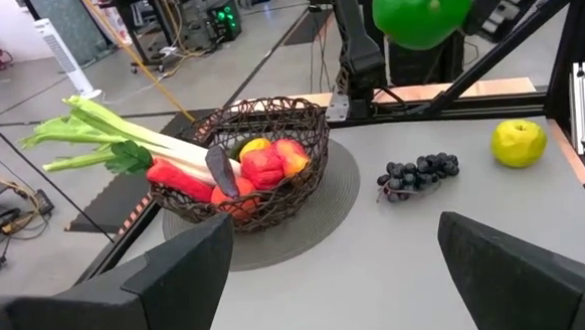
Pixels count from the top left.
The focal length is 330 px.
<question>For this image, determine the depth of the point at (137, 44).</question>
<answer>4.83 meters</answer>
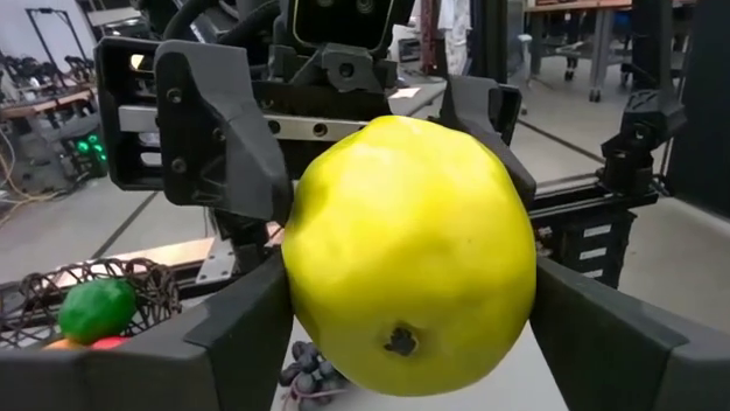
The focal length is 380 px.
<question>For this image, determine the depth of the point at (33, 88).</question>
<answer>4.39 meters</answer>
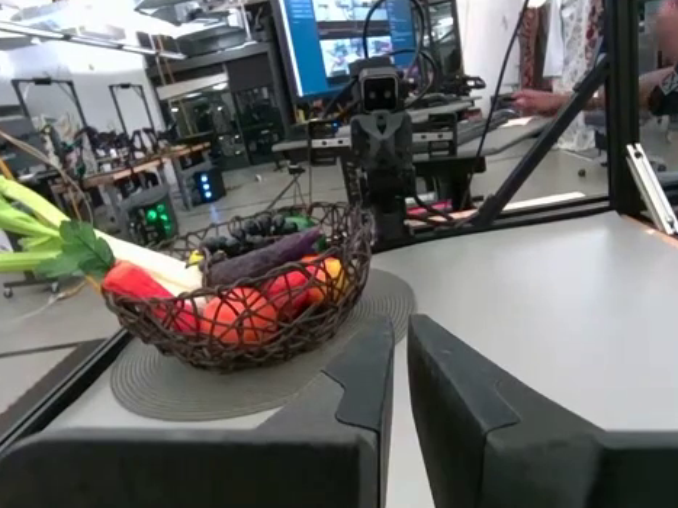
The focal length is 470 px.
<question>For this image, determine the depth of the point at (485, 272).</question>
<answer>0.60 meters</answer>
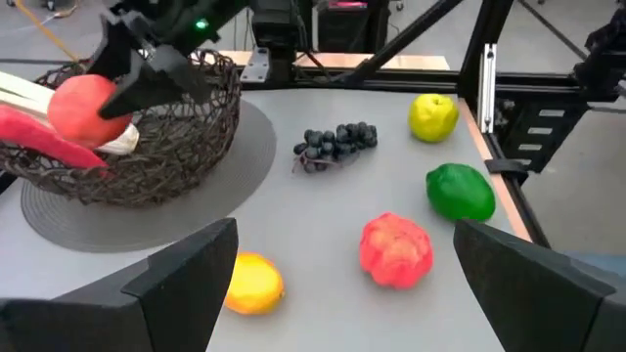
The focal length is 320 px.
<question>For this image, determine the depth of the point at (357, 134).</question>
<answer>0.46 meters</answer>
